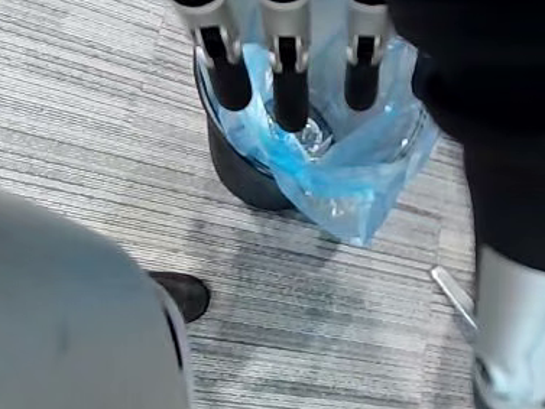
distance from camera to pixel [0, 204] (cm) = 13
viewer distance to pixel [375, 385] (cm) = 59
pixel [80, 51] z-depth (cm) = 58
pixel [415, 265] compared to pixel [240, 98], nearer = pixel [240, 98]
pixel [240, 98] distance from pixel [375, 385] (cm) = 53
distance from pixel [58, 142] to pixel [80, 51] (cm) = 12
